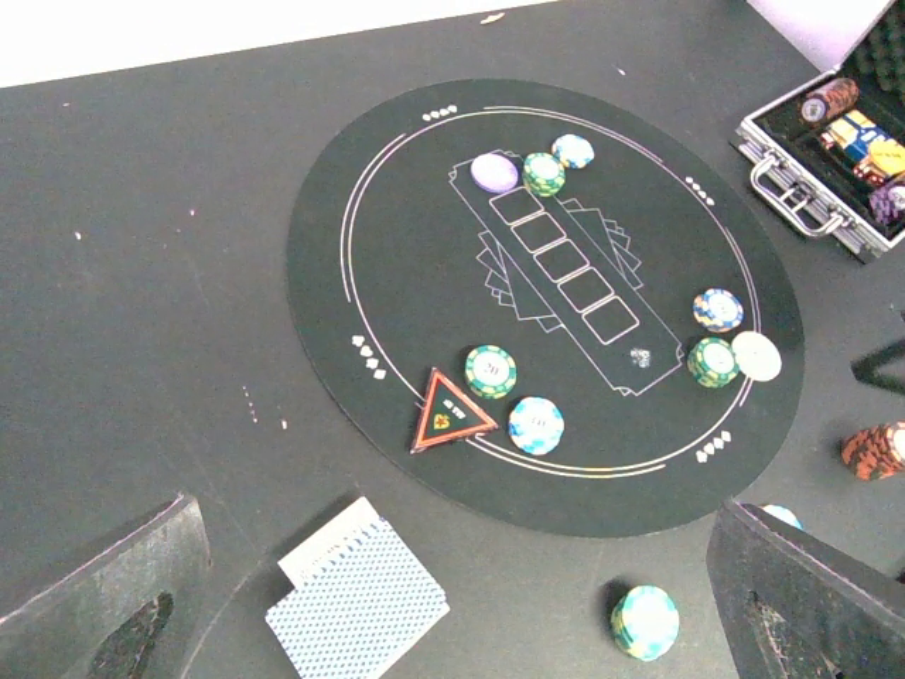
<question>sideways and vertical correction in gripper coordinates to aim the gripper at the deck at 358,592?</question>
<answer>Shift 0.059 m to the left and 0.200 m down.</answer>
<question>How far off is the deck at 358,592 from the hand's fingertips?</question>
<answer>The gap is 0.261 m.</answer>
